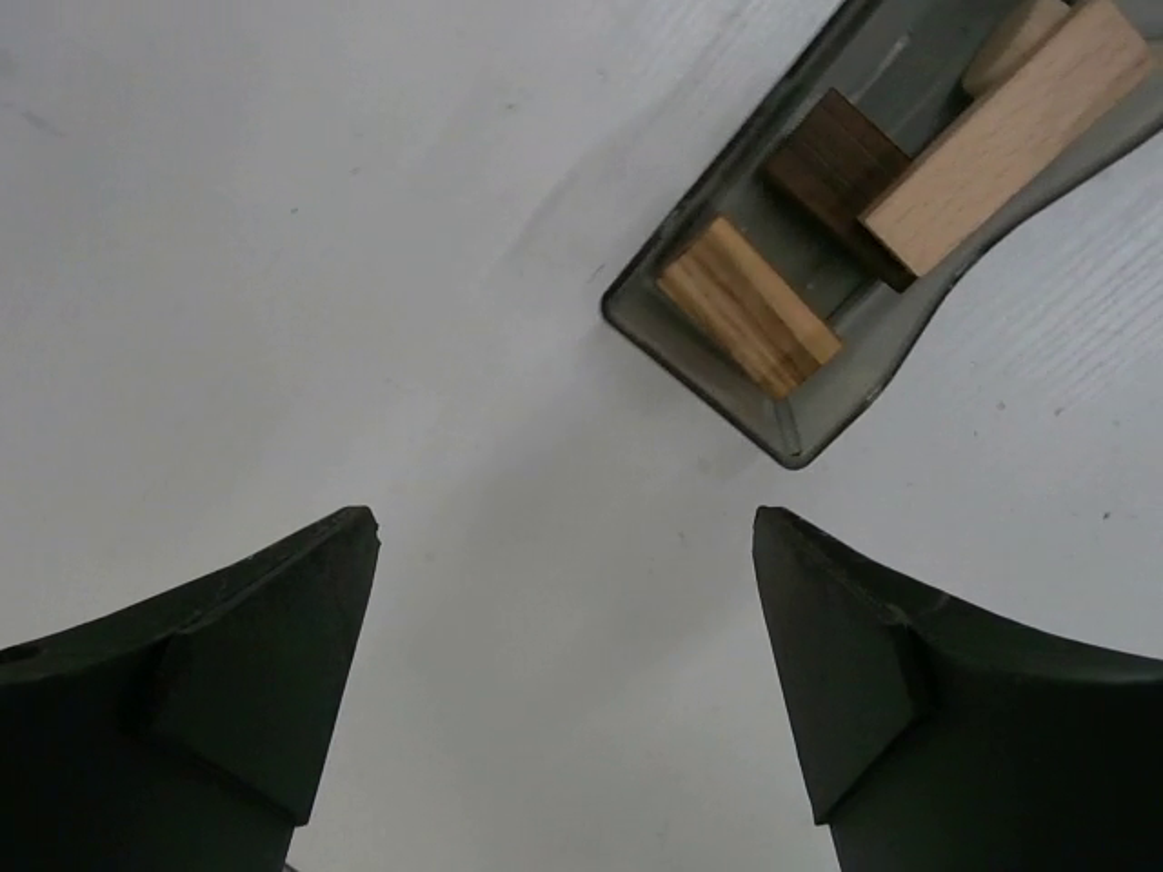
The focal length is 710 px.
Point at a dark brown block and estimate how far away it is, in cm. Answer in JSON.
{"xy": [840, 168], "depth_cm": 22.3}
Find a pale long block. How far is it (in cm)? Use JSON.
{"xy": [1009, 133], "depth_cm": 19.4}
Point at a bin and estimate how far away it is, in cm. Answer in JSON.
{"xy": [809, 409], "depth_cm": 27.8}
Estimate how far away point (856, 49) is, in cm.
23.1
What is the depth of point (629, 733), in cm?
35.1
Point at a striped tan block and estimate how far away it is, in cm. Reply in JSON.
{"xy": [745, 306], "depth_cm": 24.4}
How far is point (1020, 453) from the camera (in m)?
0.27
